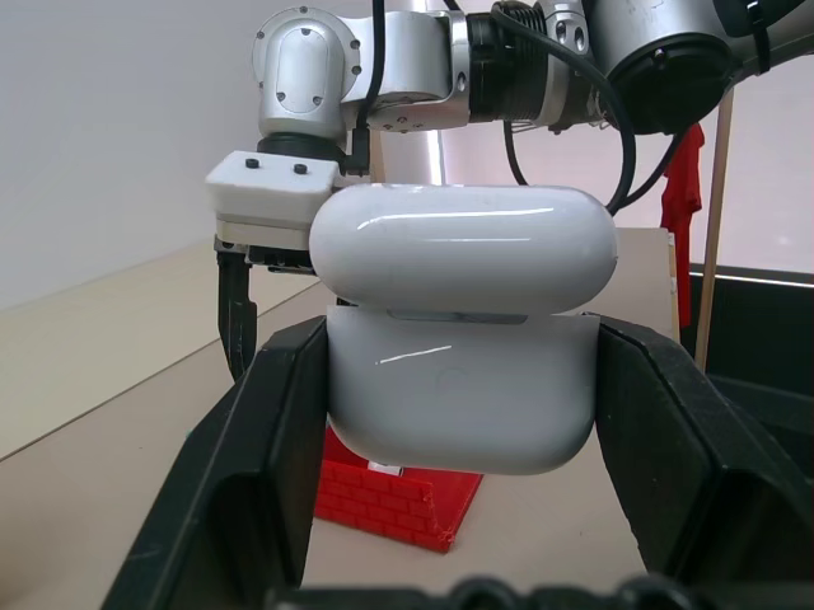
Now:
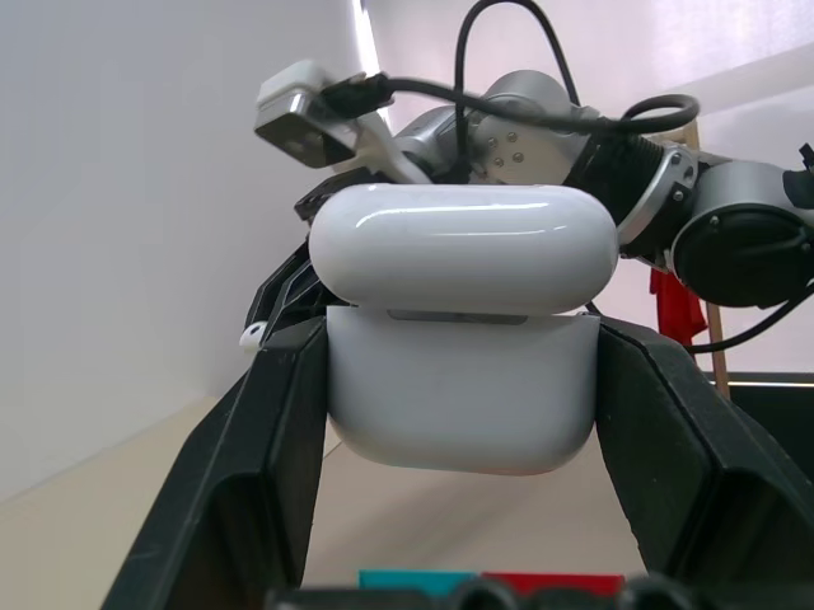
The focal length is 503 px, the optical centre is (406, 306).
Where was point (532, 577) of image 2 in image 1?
hidden
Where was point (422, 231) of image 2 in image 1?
moved
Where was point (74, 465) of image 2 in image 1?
[108, 271]
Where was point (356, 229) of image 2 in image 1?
moved
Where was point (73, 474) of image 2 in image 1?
[107, 277]
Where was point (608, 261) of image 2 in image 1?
on the gripper
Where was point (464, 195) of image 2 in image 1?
on the gripper
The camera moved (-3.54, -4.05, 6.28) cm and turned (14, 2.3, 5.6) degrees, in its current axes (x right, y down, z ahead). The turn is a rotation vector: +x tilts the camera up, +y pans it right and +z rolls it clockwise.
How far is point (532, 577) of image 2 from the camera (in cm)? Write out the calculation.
Same point in image 1: hidden, so can't triangulate
Depth ≈ 25.3 cm
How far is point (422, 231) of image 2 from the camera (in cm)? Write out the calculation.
Same point in image 1: it moved, so can't triangulate
Depth ≈ 7.9 cm
